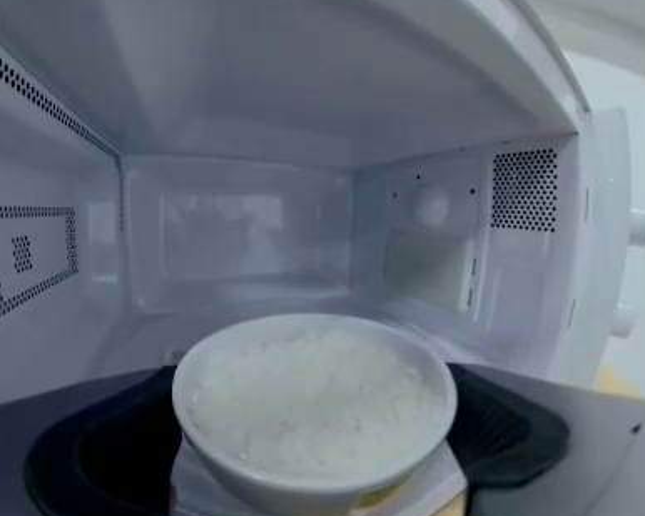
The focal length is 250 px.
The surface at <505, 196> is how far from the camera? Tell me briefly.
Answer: 163 mm or so.
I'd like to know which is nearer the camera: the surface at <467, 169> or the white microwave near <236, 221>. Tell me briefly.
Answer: The surface at <467, 169> is closer to the camera.
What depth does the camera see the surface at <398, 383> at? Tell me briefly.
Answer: I'd say 99 mm.
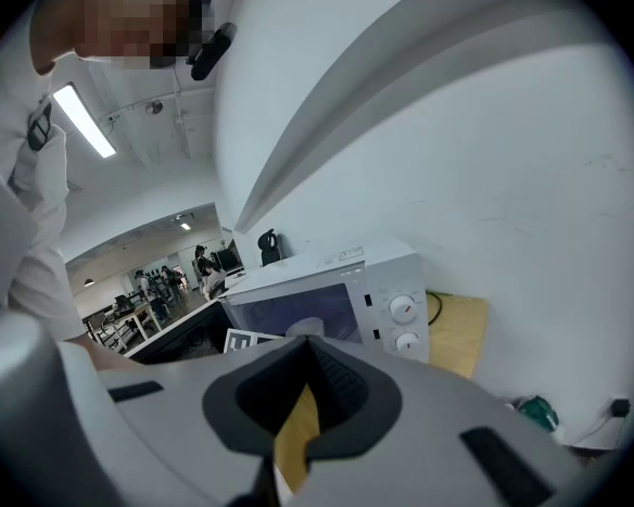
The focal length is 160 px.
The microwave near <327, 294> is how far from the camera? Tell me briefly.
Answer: 612 mm or so.
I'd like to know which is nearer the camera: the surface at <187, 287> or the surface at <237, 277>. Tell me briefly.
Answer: The surface at <237, 277> is closer to the camera.
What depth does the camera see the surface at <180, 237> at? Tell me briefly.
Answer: I'd say 3976 mm.
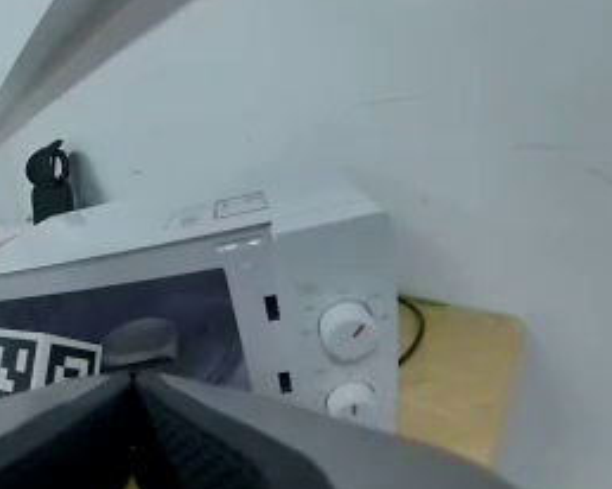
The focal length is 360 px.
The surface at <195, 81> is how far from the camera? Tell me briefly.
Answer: 705 mm or so.
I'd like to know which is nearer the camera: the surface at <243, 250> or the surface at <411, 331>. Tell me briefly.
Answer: The surface at <243, 250> is closer to the camera.
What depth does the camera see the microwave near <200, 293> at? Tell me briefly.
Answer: I'd say 593 mm.
